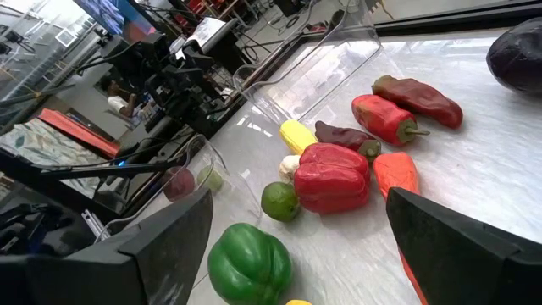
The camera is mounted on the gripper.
**Suppose something hits the red pepper at 388,121 on the side opposite the lime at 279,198. Does the red pepper at 388,121 move left or right in the image?
[A] right
[B] left**
B

**Because of the orange carrot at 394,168, which side of the frame is the risky lane, left or right?
[A] left
[B] right**
B

**If the robot finishes with the red pepper at 388,121 and moves on to the lime, is its sideways motion in the image to the left or right?
[A] left
[B] right**
A

**In OpenGL-style texture coordinates with v = 0 at the bottom of the image, which has the greater v, the red pepper at 388,121 or the orange carrot?
[A] the orange carrot
[B] the red pepper**
B

**In the camera's view, would moving the gripper a little to the right bring it sideways nearer to the orange carrot?
[A] no
[B] yes**
B

**If the image is revealed gradually from the bottom up, which of the orange carrot or the red pepper at 388,121 appears first?
[A] the red pepper
[B] the orange carrot**
B

